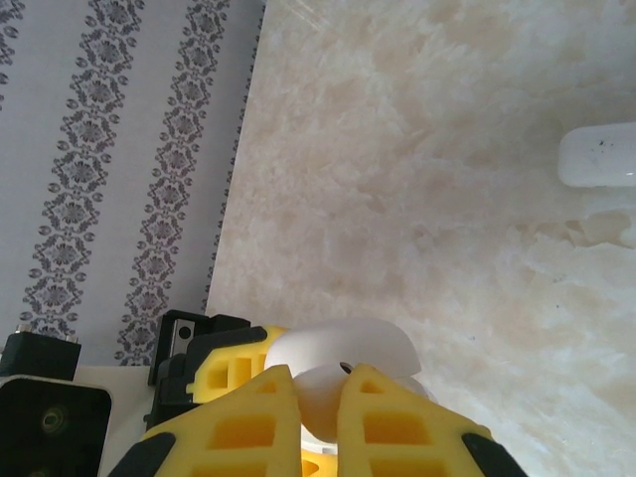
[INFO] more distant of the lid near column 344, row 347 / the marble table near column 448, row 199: the marble table
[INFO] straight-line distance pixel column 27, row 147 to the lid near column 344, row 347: 589 mm
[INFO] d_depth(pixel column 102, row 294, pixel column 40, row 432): 476 mm
